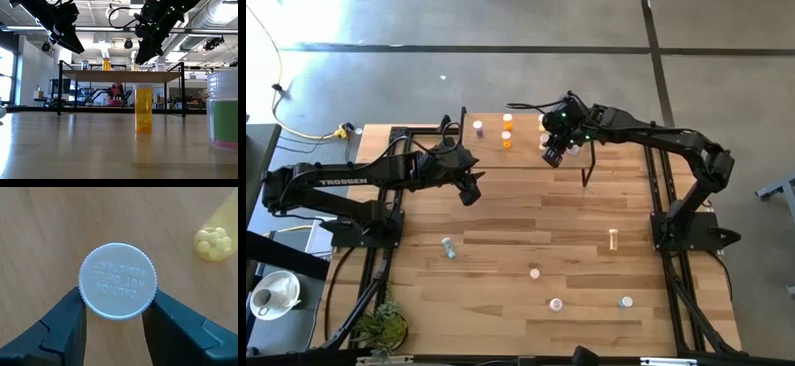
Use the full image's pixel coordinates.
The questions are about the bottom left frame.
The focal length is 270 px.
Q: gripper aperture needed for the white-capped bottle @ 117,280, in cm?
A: 3 cm
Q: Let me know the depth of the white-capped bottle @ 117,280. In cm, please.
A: 9 cm
